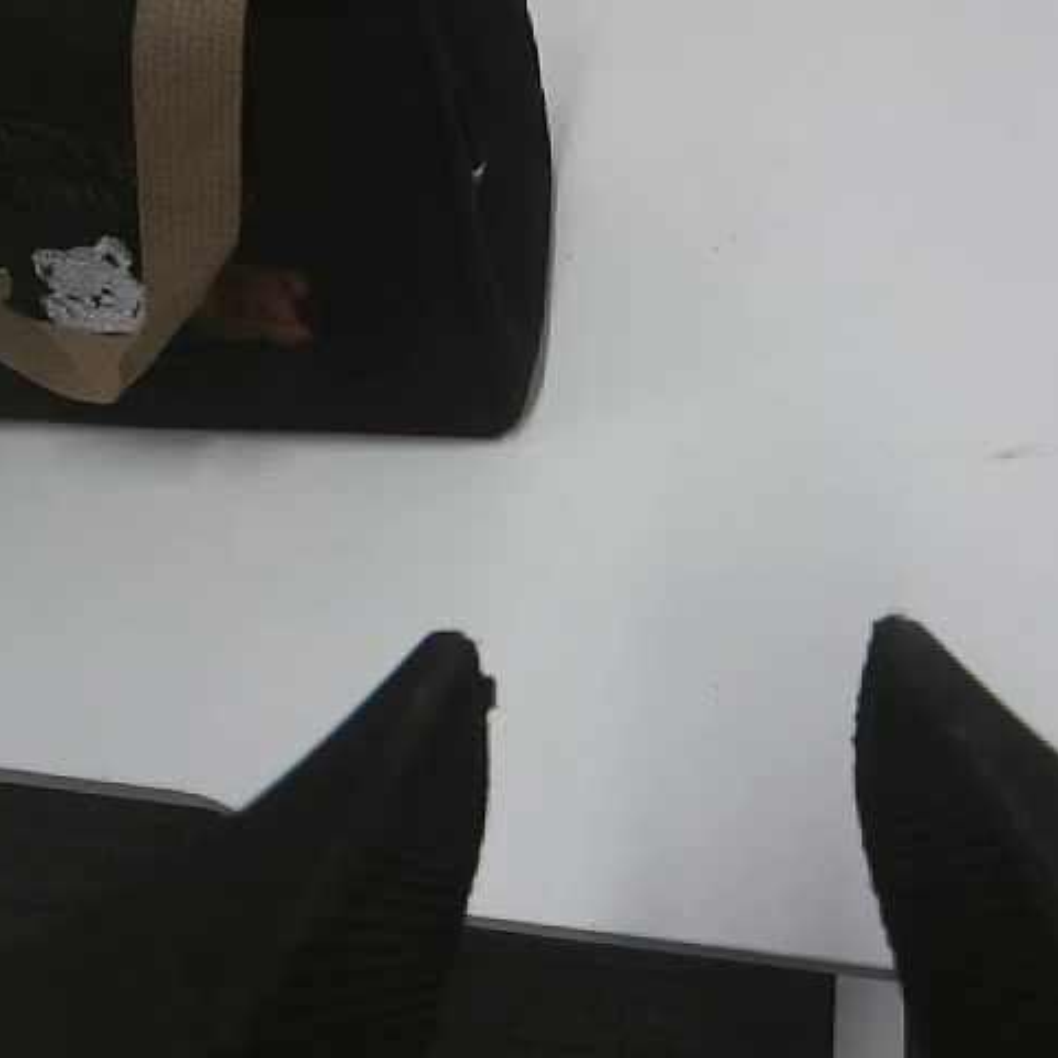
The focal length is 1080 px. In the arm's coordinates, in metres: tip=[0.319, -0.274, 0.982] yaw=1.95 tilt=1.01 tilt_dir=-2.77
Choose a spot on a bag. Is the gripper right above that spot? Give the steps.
Bag: pixel (355, 199)
Going straight down, the gripper lands at: (652, 1004)
Offset right in the image ≈ -0.084 m
Offset up in the image ≈ 0.194 m
Image right, in the arm's axes = (cos(yaw), sin(yaw)) = (cos(1.95), sin(1.95)) = (-0.370, 0.929)
Image up, in the arm's axes = (-sin(yaw), cos(yaw)) = (-0.929, -0.370)
Move = offset right * image right + offset up * image up = -0.084 * (-0.370, 0.929) + 0.194 * (-0.929, -0.370) = (-0.149, -0.150) m
Goal = tip + move = (0.319, -0.274) + (-0.149, -0.150) = (0.170, -0.424) m
Distance to move = sqrt((-0.149)^2 + (-0.150)^2) = 0.211 m
Lined up (within 0.02 m)? 0.211 >= 0.02, so no
